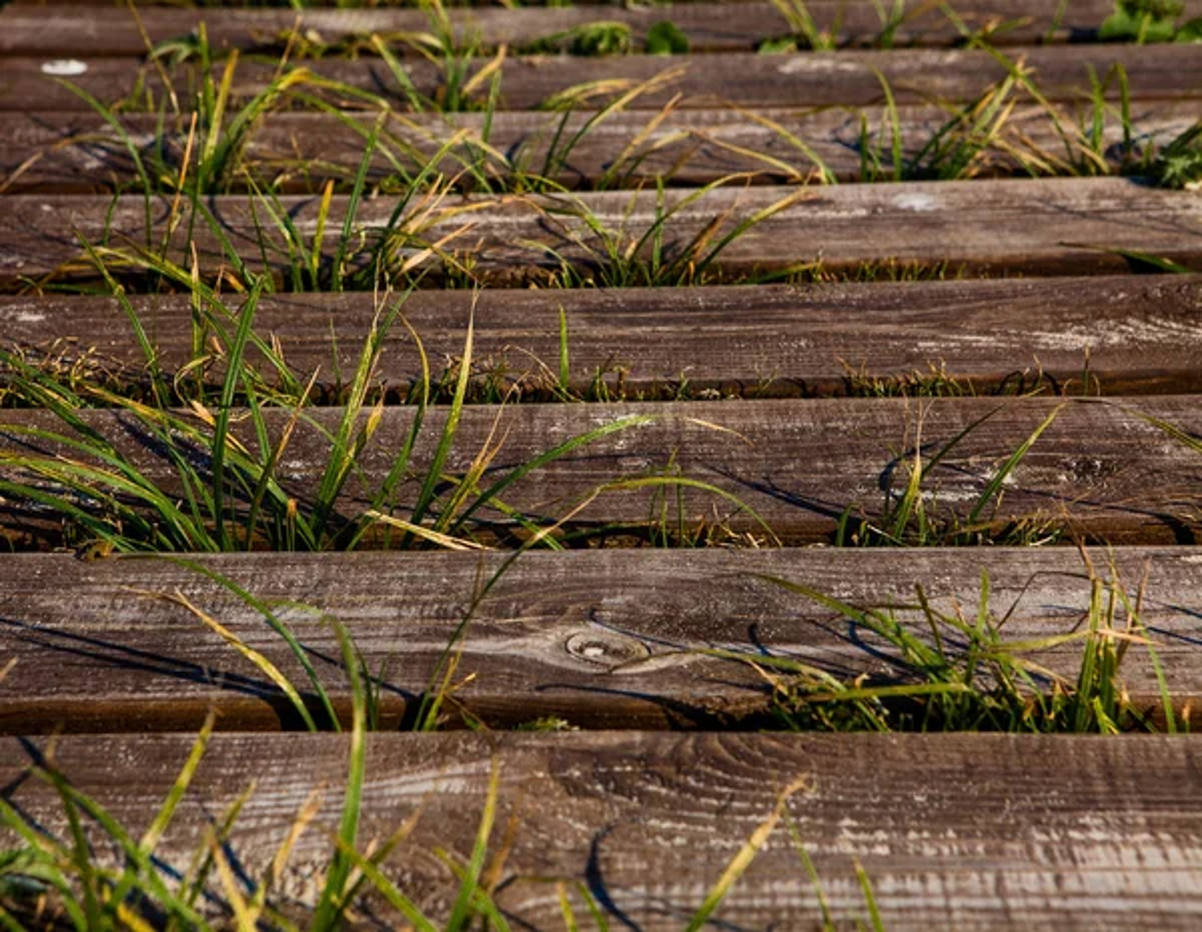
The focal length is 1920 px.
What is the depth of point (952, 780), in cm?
94.1
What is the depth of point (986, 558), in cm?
107.4
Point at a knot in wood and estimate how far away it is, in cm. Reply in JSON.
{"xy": [606, 648], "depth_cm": 102.0}
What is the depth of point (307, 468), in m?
1.151
